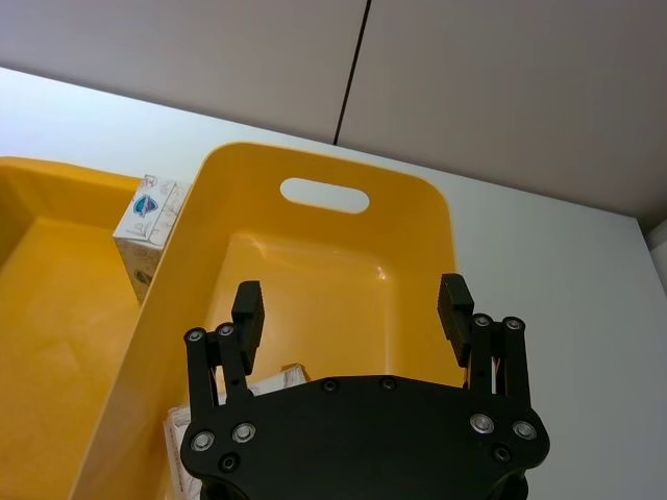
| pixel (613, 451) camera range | 14.9 in. |
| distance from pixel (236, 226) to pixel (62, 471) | 9.1 in. |
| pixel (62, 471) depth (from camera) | 10.9 in. |
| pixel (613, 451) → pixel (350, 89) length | 17.4 in. |
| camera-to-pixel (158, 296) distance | 10.1 in. |
